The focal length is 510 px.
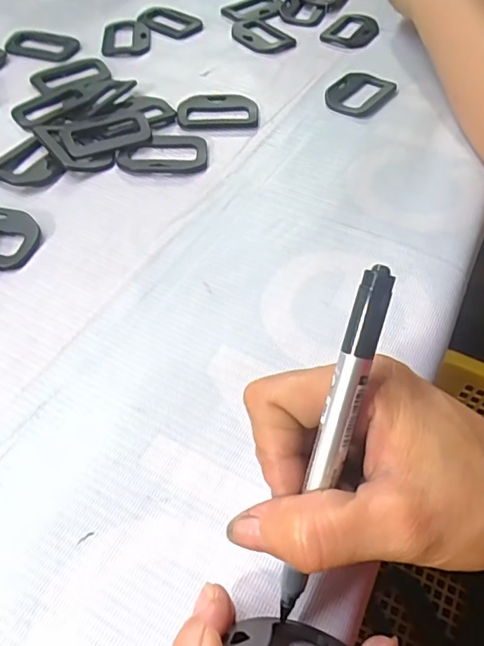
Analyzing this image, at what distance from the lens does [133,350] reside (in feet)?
0.839

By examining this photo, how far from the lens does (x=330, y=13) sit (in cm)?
49.1

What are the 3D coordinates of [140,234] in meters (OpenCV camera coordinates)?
(-0.061, -0.053, 0.307)

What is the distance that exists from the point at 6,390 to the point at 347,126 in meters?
0.300

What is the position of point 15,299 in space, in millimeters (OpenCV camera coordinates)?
(-122, -13, 274)

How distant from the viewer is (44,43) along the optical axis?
0.446 meters

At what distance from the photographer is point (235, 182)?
0.338m

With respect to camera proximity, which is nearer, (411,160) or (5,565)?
(5,565)

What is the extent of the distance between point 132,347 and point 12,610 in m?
0.120

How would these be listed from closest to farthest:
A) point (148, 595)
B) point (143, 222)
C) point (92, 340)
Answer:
point (148, 595) → point (92, 340) → point (143, 222)

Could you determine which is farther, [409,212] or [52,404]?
[409,212]

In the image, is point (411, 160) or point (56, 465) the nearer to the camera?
point (56, 465)

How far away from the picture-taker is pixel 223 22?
483 millimetres

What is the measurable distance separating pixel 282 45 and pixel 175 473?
15.78 inches

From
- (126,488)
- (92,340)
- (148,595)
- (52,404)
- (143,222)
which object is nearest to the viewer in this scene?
(148,595)

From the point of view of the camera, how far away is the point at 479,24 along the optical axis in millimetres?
357

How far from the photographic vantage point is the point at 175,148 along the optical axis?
1.173 ft

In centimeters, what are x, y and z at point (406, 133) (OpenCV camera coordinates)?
(12.2, -14.1, 37.7)

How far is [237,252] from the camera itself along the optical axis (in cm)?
29.9

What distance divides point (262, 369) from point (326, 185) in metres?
0.152

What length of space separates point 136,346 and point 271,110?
235 millimetres

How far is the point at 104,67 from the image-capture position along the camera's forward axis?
0.419 m
